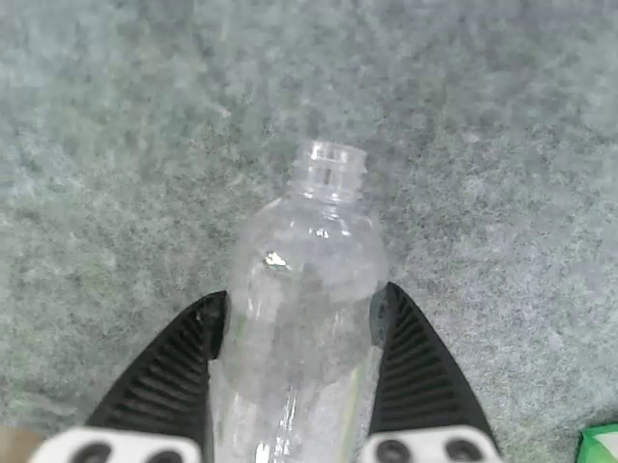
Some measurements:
The spot at [64, 147] — depth?
Options: 0.080 meters | 0.147 meters
=> 0.147 meters
The spot at [94, 376] vs the spot at [424, 404], which is nearer the lens?
Options: the spot at [94, 376] | the spot at [424, 404]
=> the spot at [424, 404]
Taking depth into account, what's the distance between the spot at [305, 58] and the spot at [542, 174]?
Options: 0.050 meters | 0.098 meters | 0.026 meters
=> 0.098 meters
Which is closer: the spot at [305, 58], the spot at [487, 382]?
Options: the spot at [305, 58] | the spot at [487, 382]
=> the spot at [305, 58]
Distance from the spot at [487, 382] to the spot at [94, 376]?
Options: 0.167 meters | 0.041 meters | 0.083 meters | 0.020 meters
=> 0.167 meters
Camera distance of the spot at [542, 174]?
Options: 0.041 meters | 0.082 meters | 0.166 meters
=> 0.166 meters
depth from camera for the spot at [144, 311]
Options: 0.168 meters | 0.095 meters | 0.297 meters | 0.053 meters
=> 0.168 meters
